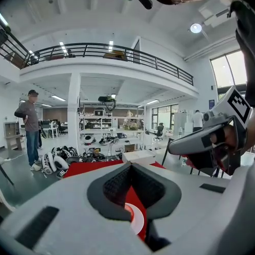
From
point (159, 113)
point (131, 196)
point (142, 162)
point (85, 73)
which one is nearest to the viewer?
point (131, 196)

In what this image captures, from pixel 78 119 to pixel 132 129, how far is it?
158.8 centimetres

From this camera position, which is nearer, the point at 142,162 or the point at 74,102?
the point at 142,162

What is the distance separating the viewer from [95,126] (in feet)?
22.397

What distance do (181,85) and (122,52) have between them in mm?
2647

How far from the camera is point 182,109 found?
4120 mm

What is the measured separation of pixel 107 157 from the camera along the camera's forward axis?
6.840ft

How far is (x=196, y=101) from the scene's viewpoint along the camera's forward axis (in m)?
3.235

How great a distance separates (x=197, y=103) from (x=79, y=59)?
17.644 feet

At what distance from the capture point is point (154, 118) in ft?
19.295

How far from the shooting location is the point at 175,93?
3741mm

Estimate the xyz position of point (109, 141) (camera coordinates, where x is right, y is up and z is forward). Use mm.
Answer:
(-530, -412, 2211)

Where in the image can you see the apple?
(129, 210)

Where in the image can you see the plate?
(139, 220)

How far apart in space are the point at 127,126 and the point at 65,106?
261.58 inches

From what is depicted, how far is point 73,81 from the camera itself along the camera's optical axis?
1653 millimetres

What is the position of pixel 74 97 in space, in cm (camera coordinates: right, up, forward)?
(-138.7, 77.8, 174.1)

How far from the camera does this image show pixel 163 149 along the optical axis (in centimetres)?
299.4

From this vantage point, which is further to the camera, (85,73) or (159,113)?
(159,113)
